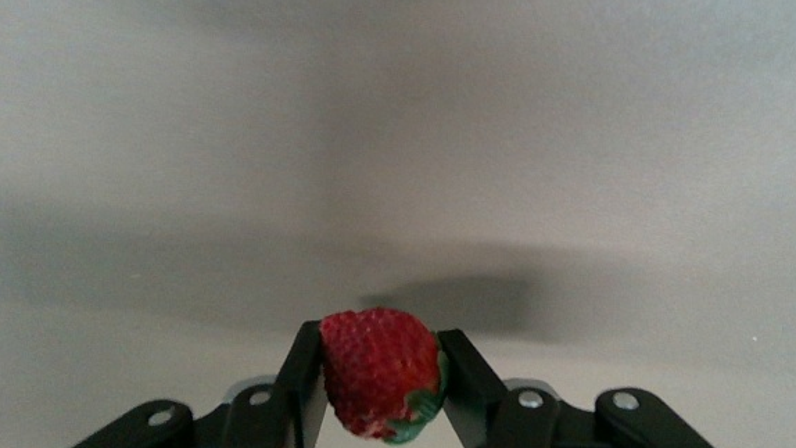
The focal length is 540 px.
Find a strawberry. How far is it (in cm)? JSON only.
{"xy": [384, 364], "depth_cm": 13.1}
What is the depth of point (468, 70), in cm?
13.0
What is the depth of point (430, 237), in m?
0.153
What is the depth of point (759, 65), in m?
0.122
